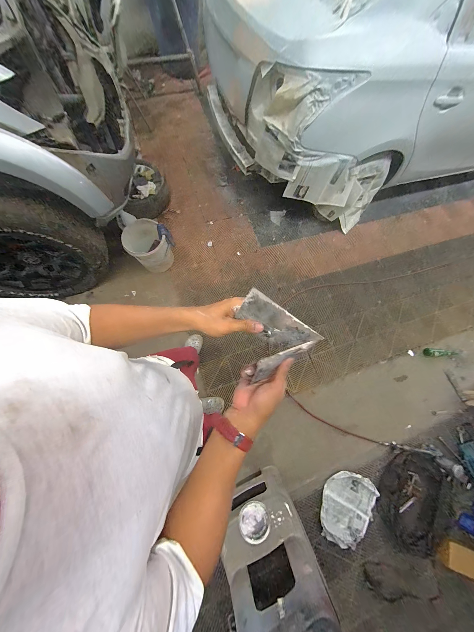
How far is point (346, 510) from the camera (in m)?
1.197
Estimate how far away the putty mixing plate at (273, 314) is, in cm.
35.4
